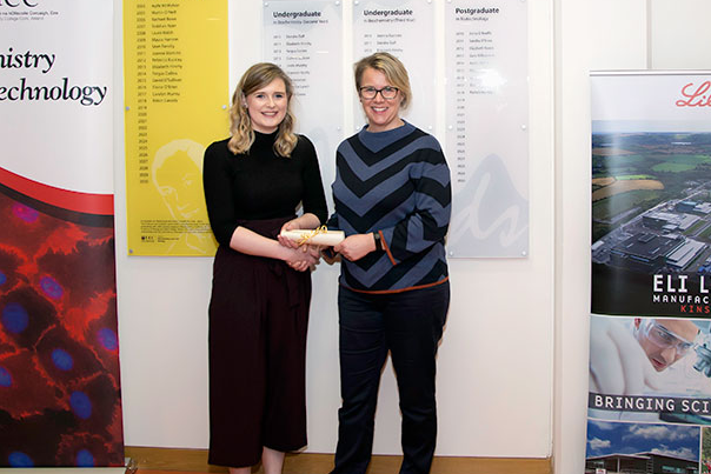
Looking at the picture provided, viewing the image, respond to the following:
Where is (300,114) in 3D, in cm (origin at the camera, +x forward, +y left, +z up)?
(280, 24, 53)

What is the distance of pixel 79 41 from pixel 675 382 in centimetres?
277

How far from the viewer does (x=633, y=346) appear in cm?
246

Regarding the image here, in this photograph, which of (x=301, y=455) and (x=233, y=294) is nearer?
(x=233, y=294)

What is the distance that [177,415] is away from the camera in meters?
2.92

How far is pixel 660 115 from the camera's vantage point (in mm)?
2441

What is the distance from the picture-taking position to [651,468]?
2450 millimetres

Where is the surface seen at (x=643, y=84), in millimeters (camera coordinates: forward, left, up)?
(2441, -1089, 579)

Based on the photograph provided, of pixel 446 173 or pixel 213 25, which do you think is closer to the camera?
pixel 446 173

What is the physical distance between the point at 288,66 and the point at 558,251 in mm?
1379

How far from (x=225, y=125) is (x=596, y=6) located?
1597mm

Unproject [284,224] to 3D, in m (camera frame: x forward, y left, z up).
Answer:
(2.45, 0.27, 0.05)

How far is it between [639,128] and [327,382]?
5.42ft

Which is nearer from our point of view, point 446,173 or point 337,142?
point 446,173

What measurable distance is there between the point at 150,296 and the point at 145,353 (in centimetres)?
26

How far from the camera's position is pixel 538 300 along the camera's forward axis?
2.74 meters

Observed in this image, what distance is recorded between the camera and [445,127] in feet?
8.96

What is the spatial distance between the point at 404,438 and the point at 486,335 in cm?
60

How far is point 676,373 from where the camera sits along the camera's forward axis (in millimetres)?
2444

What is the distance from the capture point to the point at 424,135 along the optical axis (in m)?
2.36

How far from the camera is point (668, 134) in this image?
244 cm
